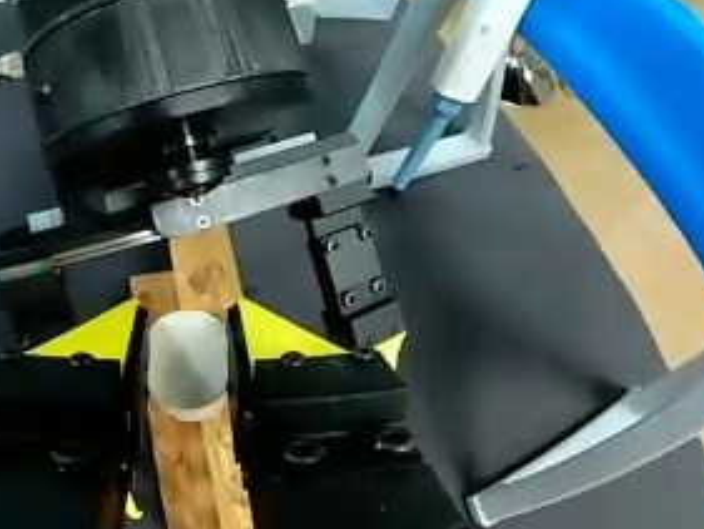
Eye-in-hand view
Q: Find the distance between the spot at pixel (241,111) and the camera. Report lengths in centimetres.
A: 10.6
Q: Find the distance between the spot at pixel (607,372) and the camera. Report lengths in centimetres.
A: 39.7
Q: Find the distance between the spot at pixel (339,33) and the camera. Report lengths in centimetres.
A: 54.8
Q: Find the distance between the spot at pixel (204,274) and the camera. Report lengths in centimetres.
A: 29.0
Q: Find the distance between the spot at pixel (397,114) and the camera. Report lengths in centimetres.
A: 50.0
